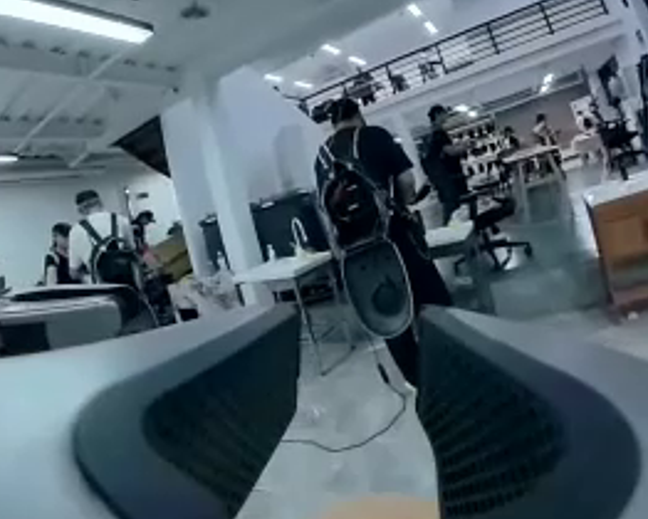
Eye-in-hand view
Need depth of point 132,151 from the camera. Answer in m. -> 4.79 metres
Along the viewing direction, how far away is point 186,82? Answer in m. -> 3.25 metres
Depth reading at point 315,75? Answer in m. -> 4.44 metres
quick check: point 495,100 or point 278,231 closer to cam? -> point 278,231
